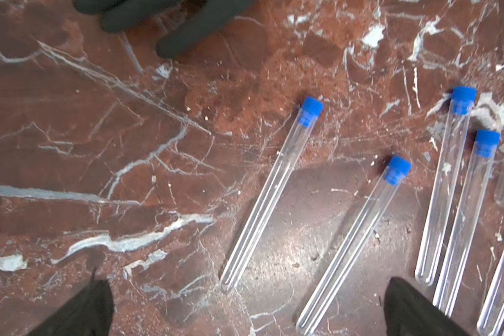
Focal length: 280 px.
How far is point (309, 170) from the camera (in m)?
0.227
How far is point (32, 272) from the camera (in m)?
0.210
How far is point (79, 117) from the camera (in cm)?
20.7
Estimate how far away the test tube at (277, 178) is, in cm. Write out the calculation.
Actual size ≈ 16.1 cm
Edge pixels: (222, 290), (316, 100)
Size in the image = √((316 − 222)² + (290 − 100)²) = 212 px
Distance = focal length × actual size / size in the image = 280 × 16.1 / 212 = 21.3 cm
